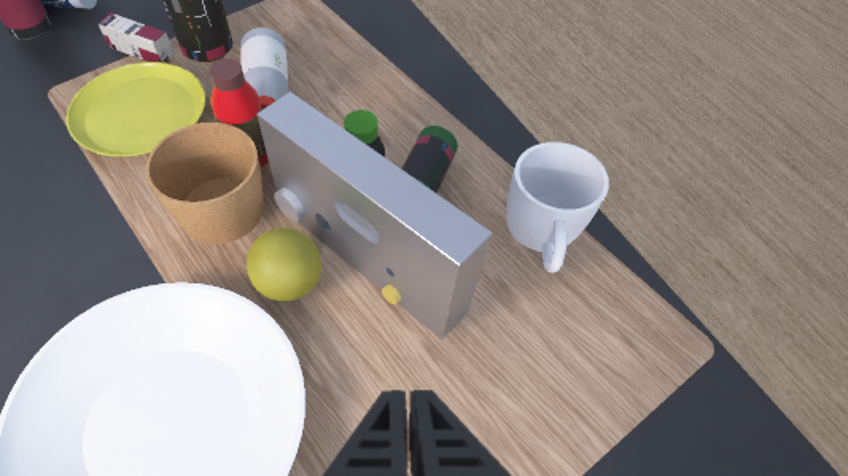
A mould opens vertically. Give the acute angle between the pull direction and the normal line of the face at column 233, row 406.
about 0°

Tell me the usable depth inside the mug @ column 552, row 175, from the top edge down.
about 7 centimeters

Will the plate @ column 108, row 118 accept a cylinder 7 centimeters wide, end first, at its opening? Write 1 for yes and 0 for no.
1

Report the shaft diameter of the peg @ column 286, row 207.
about 3 centimeters

